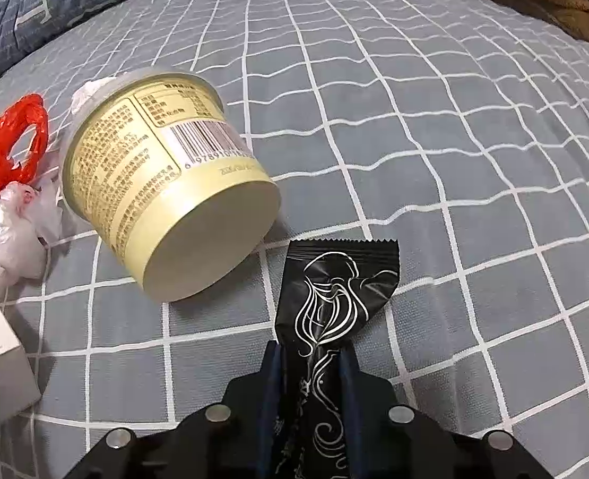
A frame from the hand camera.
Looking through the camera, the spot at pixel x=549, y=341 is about 11.2cm away.
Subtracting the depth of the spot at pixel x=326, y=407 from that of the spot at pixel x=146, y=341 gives 3.1cm.
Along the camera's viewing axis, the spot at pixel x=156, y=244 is 9.5cm out.
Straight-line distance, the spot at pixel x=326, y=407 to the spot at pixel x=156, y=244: 7.8cm.
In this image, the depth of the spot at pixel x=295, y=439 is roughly 9.9cm.
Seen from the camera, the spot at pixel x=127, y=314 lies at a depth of 14.2cm.
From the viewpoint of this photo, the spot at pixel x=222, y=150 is 10.6cm away.
